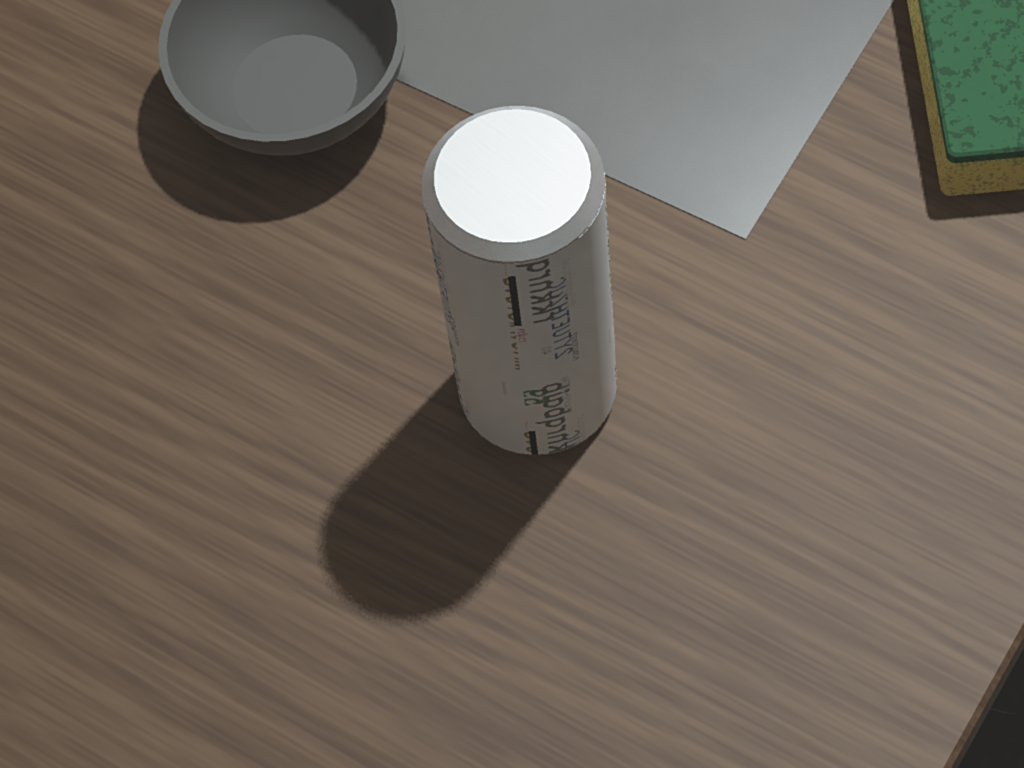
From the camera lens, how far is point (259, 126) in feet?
2.811

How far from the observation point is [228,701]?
0.761 meters

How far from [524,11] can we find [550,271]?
217mm

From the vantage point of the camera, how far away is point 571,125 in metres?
0.696

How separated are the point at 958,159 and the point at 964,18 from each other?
0.056 metres

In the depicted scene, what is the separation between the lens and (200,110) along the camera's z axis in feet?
2.769

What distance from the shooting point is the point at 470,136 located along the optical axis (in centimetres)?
69.4

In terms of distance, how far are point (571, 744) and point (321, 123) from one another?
24.8cm

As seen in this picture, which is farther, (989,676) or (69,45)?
(69,45)

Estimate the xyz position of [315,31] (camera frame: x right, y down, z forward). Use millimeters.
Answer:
(-72, -128, 873)

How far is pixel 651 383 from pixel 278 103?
17.4 centimetres

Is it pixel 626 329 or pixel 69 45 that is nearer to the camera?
pixel 626 329

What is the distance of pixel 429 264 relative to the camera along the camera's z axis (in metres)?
0.831

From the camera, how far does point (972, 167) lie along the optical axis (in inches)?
31.99

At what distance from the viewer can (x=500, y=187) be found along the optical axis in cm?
68.5

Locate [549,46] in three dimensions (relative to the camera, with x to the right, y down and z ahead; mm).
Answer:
(14, -122, 870)

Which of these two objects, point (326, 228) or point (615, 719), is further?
point (326, 228)
